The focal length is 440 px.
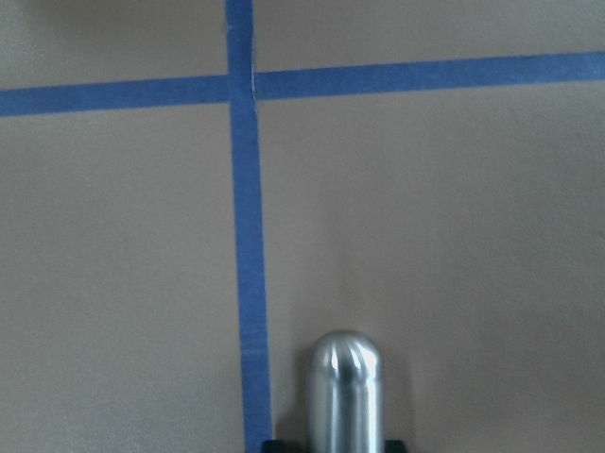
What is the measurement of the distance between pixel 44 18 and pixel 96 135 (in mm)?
52

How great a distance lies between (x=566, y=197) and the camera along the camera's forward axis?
0.168 metres

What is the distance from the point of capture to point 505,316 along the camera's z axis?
16.7cm

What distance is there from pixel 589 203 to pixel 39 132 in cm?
21.6

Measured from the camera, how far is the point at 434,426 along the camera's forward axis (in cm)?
16.8

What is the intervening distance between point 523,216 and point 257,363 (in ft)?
0.381

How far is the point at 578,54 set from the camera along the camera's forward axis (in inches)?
6.67

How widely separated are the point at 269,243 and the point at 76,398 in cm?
9.6

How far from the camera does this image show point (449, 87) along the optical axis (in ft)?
0.556

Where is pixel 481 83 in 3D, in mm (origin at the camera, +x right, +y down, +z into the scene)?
(69, -56, 169)

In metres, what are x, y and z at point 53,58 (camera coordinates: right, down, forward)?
(-0.099, -0.068, 0.174)

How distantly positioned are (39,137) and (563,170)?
20.5 cm

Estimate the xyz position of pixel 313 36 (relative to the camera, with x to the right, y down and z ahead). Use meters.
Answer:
(0.004, -0.075, 0.171)

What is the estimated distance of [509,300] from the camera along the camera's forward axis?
167mm

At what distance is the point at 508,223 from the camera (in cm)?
16.8

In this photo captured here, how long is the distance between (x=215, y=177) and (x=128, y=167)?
35 millimetres

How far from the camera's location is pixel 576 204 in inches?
6.62

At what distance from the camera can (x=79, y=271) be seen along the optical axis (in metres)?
0.172
